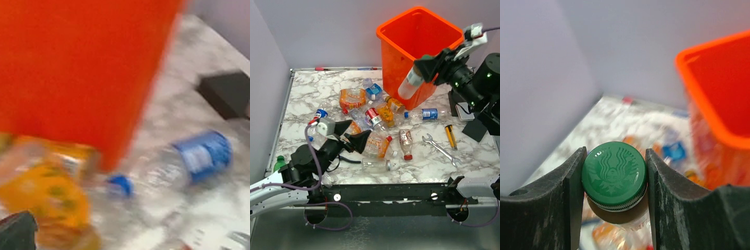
> How far into the scene is the point at (242, 19), counting from the camera (inches)?
39.1 inches
> distance the point at (125, 40) and the point at (117, 21)
Measure in inches.
0.8 inches
> Is it the point at (125, 40) or the point at (239, 208) that's closer to the camera?
the point at (125, 40)
> I want to know how far the point at (117, 21) is from the camera. Measure in inches.
19.3 inches
> Depth estimate for the point at (44, 7), please. Measure in inches.
19.9 inches
> How far away does the point at (158, 169) sit from the point where this was shot (inches)?
23.5 inches
